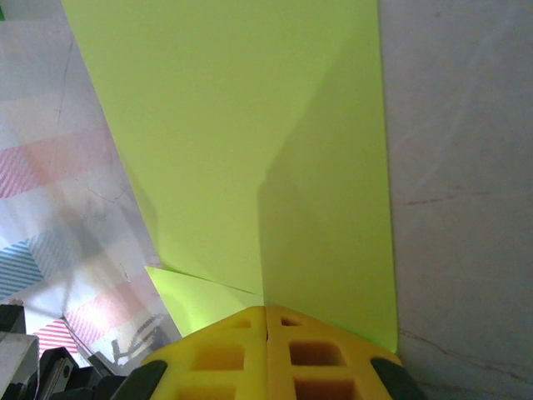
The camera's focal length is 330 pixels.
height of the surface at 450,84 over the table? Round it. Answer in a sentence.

Measured up from the table, the surface at 450,84 is at 0 centimetres.

